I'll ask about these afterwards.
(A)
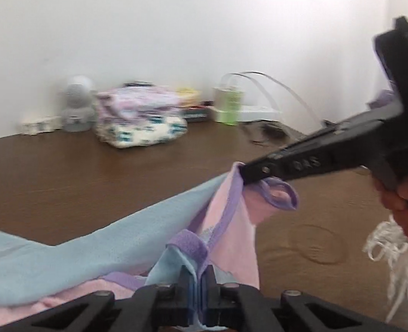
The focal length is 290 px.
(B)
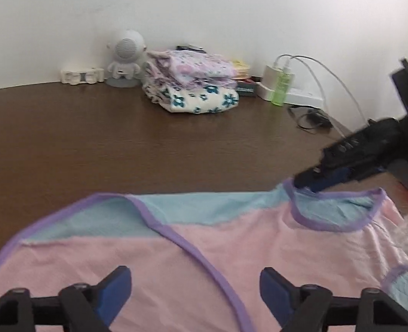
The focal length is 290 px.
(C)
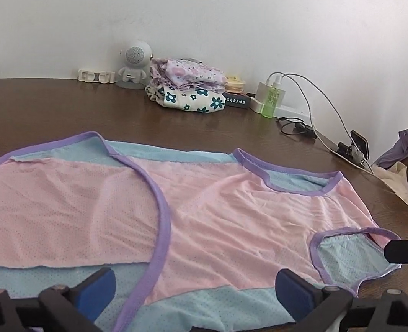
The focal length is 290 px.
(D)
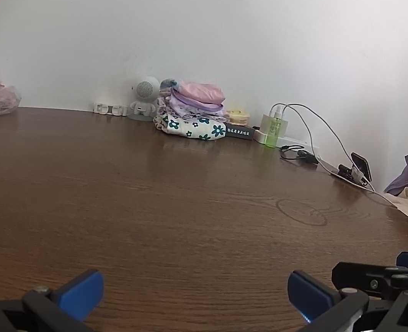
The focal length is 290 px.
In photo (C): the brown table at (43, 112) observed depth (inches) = 17.9
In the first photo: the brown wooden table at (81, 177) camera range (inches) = 16.7
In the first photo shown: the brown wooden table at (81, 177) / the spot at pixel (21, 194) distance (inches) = 4.0
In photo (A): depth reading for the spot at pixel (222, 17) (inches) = 29.8
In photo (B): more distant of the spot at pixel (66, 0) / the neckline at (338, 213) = spot at pixel (66, 0)
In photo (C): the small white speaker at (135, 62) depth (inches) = 27.5
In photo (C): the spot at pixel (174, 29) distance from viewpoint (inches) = 29.5
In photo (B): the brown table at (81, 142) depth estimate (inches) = 15.3
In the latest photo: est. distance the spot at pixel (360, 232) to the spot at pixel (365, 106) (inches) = 33.3
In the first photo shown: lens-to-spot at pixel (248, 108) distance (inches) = 32.3
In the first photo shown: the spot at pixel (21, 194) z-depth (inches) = 14.3
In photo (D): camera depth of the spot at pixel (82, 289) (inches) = 4.1
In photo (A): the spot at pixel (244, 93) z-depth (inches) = 35.5
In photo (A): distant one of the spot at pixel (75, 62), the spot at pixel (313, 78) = spot at pixel (313, 78)
